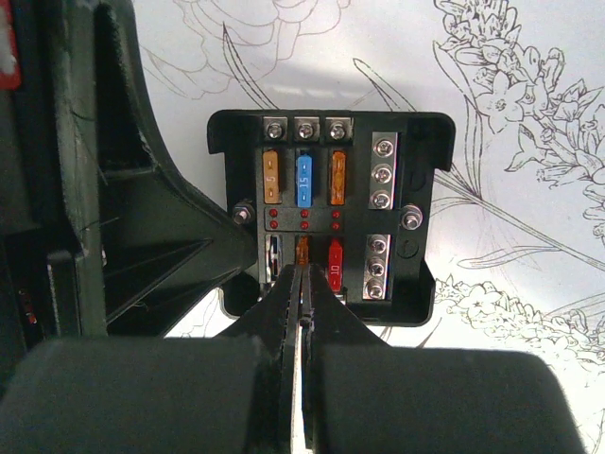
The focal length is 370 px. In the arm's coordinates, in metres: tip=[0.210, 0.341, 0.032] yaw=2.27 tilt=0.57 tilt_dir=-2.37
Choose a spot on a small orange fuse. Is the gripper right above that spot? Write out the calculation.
Small orange fuse: at (302, 250)
Spot straight below the gripper: (297, 244)
Error right in the image ≈ 0.004 m
Error up in the image ≈ 0.008 m
Image right, in the arm's axes = (cos(yaw), sin(yaw)) = (cos(2.27), sin(2.27)) = (-0.644, 0.765)
Image up, in the arm's axes = (-sin(yaw), cos(yaw)) = (-0.765, -0.644)
Move = error right × image right + error up × image up = 0.004 × (-0.644, 0.765) + 0.008 × (-0.765, -0.644) = (-0.009, -0.002) m
Goal = tip + move = (0.210, 0.341) + (-0.009, -0.002) = (0.201, 0.339) m
Length of the move = √((-0.009)² + (-0.002)²) = 0.009 m
Lined up (within 0.02 m)? 0.009 < 0.02, so yes
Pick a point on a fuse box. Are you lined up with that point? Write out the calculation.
Fuse box: at (326, 218)
Spot straight below the gripper: (297, 244)
Error right in the image ≈ 0.014 m
Error up in the image ≈ 0.021 m
Image right, in the arm's axes = (cos(yaw), sin(yaw)) = (cos(2.27), sin(2.27)) = (-0.644, 0.765)
Image up, in the arm's axes = (-sin(yaw), cos(yaw)) = (-0.765, -0.644)
Move = error right × image right + error up × image up = 0.014 × (-0.644, 0.765) + 0.021 × (-0.765, -0.644) = (-0.025, -0.003) m
Goal = tip + move = (0.210, 0.341) + (-0.025, -0.003) = (0.185, 0.338) m
Length of the move = √((-0.025)² + (-0.003)²) = 0.025 m
Lined up (within 0.02 m)? 0.025 ≥ 0.02, so no
